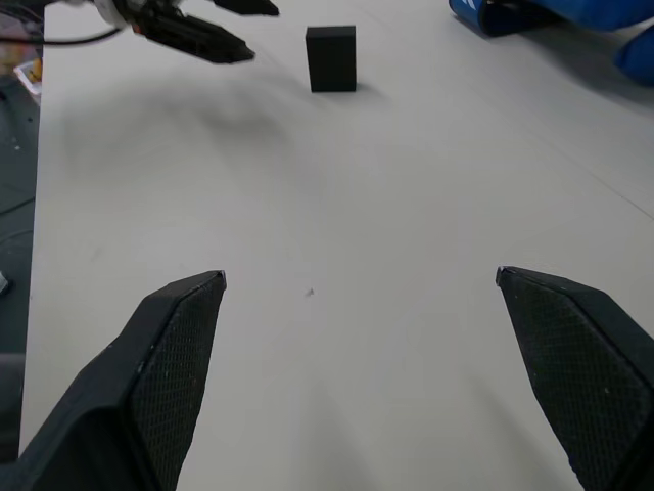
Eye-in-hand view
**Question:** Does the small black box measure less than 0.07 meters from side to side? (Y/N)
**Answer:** Y

